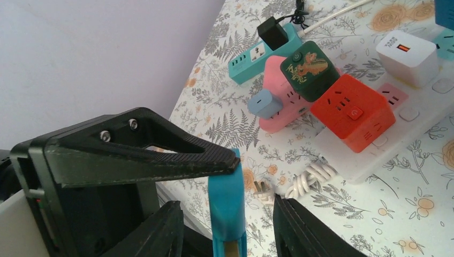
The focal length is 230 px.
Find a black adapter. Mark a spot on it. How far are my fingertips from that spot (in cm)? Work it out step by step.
Where the fingertips would meet: pixel (232, 212), depth ≈ 9.5 cm
Black adapter: pixel (271, 32), depth ≈ 40.0 cm
Ahead = object depth - fingertip depth = 40.0 - 9.5 = 30.5 cm
Right of the fingertips ≈ 7.4 cm
Down from the fingertips ≈ -20.5 cm
Distance = √(ahead² + right² + down²) = √(30.5² + 7.4² + (-20.5)²) = 37.5 cm
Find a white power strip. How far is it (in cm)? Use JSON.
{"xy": [428, 104], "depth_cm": 25.0}
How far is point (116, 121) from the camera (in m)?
0.12
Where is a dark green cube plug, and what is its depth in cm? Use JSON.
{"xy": [308, 69], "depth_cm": 30.1}
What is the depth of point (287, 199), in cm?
9.0
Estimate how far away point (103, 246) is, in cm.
13.0
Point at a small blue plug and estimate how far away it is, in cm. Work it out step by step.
Location: (265, 105)
Edges: (253, 113), (276, 96)
Size in the image = √((276 - 253)² + (113 - 96)²) = 29 px
Actual size ≈ 4.4 cm
Distance from the camera = focal length · actual size / size in the image = 230 · 4.4 / 29 = 34.9 cm
